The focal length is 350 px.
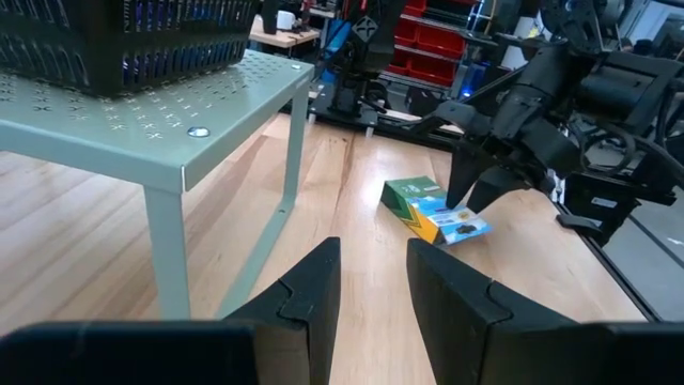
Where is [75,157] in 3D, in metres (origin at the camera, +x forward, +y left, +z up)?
(0.130, 0.102, 0.014)

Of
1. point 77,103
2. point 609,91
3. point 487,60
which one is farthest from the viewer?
point 487,60

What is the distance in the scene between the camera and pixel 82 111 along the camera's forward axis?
0.484 ft

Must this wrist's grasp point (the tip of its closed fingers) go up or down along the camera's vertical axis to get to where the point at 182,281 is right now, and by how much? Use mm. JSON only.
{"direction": "down", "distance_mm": 20}

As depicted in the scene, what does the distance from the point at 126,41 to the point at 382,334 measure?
24.6cm

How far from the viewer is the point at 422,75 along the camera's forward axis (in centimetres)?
392.4

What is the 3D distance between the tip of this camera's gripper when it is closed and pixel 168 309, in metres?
0.114

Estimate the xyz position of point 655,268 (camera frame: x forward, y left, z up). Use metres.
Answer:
(1.909, -1.732, -0.408)

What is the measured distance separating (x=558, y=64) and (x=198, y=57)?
0.352 m

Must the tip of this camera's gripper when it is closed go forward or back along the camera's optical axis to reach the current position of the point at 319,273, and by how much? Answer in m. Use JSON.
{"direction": "back", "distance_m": 0.030}

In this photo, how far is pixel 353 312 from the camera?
0.918 feet

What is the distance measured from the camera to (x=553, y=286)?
0.363 meters

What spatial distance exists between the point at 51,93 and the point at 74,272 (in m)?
0.162

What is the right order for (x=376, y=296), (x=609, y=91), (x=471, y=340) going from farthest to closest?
(x=609, y=91) > (x=376, y=296) > (x=471, y=340)

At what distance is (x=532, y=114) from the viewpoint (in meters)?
0.354

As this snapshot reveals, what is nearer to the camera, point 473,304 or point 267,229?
point 473,304

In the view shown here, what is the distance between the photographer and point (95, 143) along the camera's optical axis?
0.419 feet

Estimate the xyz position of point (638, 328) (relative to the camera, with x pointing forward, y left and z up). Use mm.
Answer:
(35, -30, -14)

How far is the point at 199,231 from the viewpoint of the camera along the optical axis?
326mm

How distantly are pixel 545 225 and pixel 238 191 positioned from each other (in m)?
0.411

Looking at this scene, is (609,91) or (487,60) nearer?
(609,91)

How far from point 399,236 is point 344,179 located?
0.128 meters

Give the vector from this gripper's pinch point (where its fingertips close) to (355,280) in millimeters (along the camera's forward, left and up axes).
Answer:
(202, 1, -57)

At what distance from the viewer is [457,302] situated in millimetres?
69

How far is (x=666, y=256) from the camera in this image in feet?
6.857

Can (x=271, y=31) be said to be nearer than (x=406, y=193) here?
No

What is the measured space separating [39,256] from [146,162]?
8.72 inches
